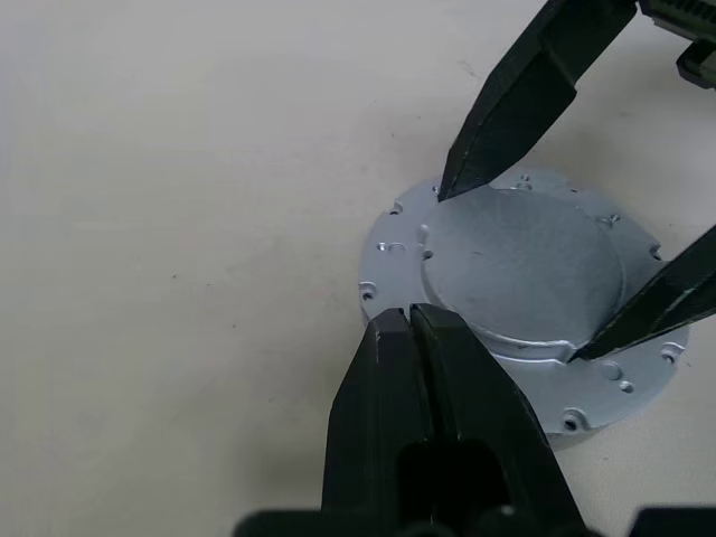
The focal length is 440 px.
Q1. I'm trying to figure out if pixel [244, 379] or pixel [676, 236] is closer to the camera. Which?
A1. pixel [244, 379]

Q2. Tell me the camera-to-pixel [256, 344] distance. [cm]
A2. about 14.2 centimeters

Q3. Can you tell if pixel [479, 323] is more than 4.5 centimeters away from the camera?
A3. yes

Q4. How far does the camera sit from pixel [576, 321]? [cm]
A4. about 10.9 centimeters

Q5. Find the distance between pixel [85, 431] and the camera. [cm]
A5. about 12.9 centimeters

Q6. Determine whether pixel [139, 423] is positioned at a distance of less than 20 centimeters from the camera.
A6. yes

